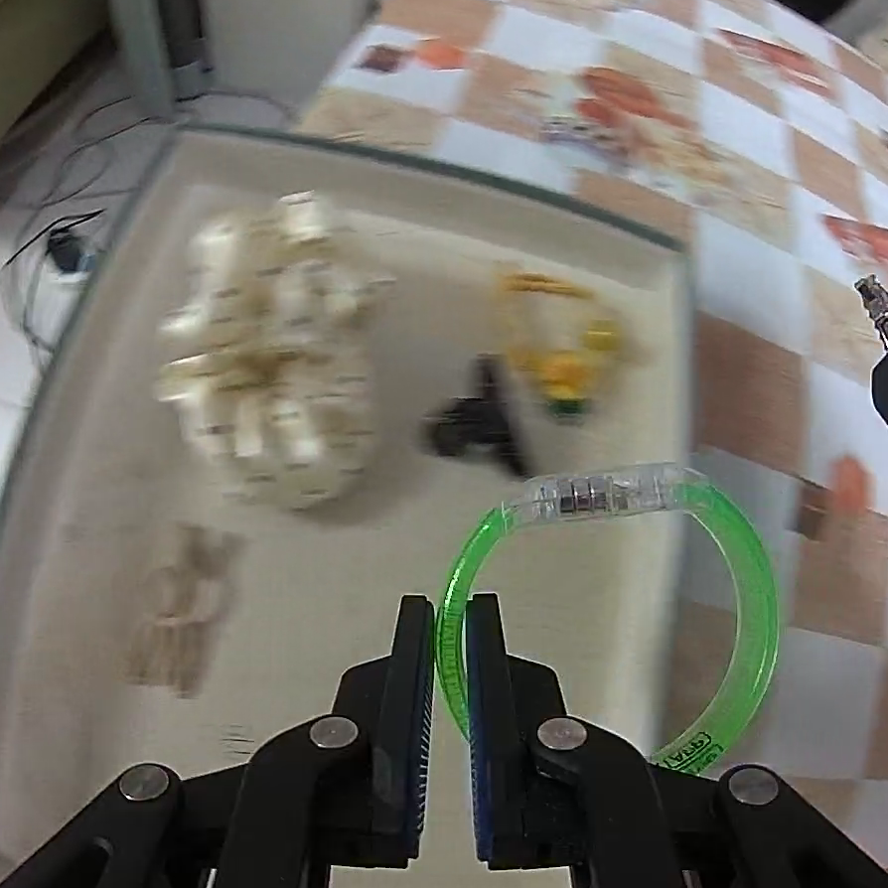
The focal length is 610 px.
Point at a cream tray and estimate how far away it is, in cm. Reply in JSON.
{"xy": [96, 333], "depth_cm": 18.6}
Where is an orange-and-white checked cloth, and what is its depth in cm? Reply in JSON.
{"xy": [793, 124], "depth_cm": 32.1}
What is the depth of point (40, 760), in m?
0.155
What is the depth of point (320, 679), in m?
0.180
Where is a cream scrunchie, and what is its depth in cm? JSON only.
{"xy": [276, 363], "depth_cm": 18.0}
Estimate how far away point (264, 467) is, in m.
0.184
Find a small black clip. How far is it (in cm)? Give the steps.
Position in the image: (478, 419)
Endpoints: (427, 442), (510, 415)
Size in the image = sqrt((510 - 427)^2 + (442 - 415)^2) = 87 px
Physical size ≈ 3.0 cm
Depth = focal length * physical size / size in the image = 610 * 3.0 / 87 = 21.0 cm
